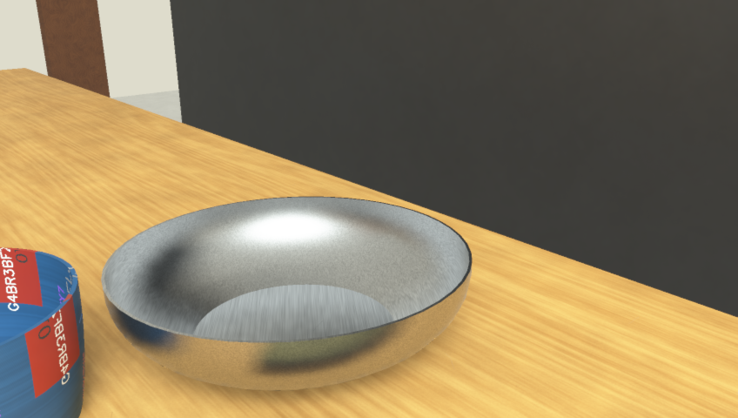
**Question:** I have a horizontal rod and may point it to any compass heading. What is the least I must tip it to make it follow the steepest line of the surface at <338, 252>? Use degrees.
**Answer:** 38

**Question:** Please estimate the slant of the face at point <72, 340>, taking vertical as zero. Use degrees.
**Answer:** 3

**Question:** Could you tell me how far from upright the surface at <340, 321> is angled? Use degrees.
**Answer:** 90

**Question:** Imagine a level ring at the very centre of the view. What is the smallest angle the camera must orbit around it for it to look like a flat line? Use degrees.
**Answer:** 19

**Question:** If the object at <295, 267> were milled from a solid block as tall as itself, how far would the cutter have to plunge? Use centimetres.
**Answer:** 4

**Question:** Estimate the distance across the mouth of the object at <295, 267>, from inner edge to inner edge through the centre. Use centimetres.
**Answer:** 17

